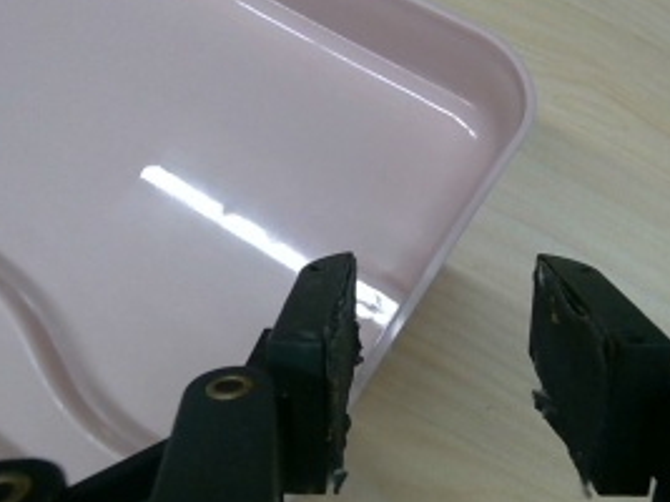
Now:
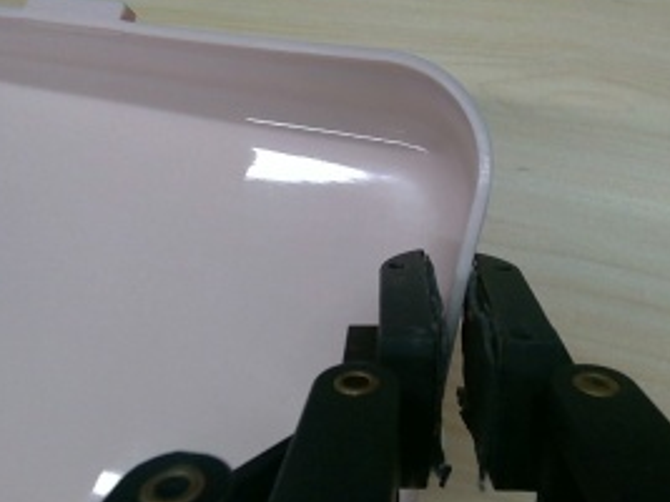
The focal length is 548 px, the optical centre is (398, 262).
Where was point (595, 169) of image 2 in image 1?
[582, 166]
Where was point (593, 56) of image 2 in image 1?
[606, 75]
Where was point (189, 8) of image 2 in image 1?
out of view
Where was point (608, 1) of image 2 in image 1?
[631, 36]
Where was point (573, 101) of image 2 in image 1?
[580, 106]
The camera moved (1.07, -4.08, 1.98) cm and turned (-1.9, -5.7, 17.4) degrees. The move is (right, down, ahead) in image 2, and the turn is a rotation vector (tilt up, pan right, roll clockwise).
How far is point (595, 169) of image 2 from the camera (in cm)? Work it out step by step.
Same point in image 1: (582, 166)
Lens distortion: small
Without the rotation = (582, 166) rotated by (1.9, 5.7, -17.4) degrees = (604, 82)
Disparity in y = 82 − 169 = -87 px
Pixels from centre = 82 − 262 = -180 px
Depth = (focal length × move down − pixels from centre × move ahead) ÷ disparity = (548 × (-4.08) − (-180) × 1.98) ÷ (-87) = (-2235.84 − (-356.4)) ÷ (-87) = -1879.44 ÷ (-87) = 21.6 cm
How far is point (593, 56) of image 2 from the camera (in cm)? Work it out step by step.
Same point in image 1: (606, 75)
Lens distortion: small
Without the rotation = (606, 75) rotated by (1.9, 5.7, -17.4) degrees = (600, -18)
Disparity in y = -18 − 56 = -74 px
Pixels from centre = -18 − 262 = -280 px
Depth = (focal length × move down − pixels from centre × move ahead) ÷ disparity = (548 × (-4.08) − (-280) × 1.98) ÷ (-74) = (-2235.84 − (-554.4)) ÷ (-74) = -1681.44 ÷ (-74) = 22.7 cm
